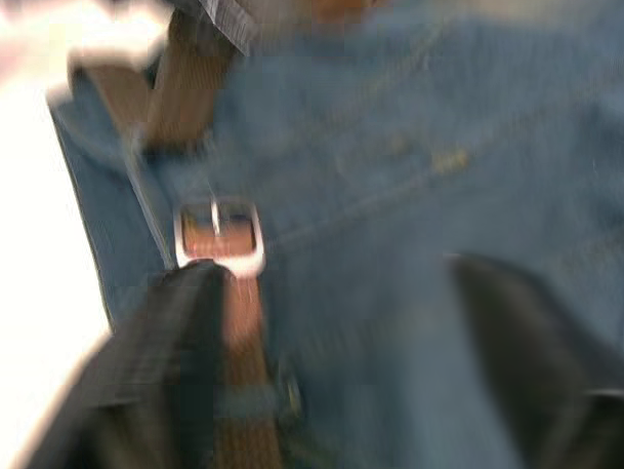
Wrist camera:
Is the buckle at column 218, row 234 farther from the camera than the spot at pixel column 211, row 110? No
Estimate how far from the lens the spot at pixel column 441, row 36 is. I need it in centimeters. 26.8 cm
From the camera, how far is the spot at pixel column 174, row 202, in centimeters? 22.8 cm
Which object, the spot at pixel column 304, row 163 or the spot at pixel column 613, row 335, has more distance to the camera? The spot at pixel column 304, row 163
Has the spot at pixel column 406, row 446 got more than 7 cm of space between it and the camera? Yes
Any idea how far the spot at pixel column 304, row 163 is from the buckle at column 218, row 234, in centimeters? 7.1 cm
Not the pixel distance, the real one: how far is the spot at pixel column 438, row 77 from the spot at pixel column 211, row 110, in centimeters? 14.5 cm
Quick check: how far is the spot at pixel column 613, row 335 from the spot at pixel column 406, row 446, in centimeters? 9.8 cm
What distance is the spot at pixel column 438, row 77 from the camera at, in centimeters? 25.5 cm
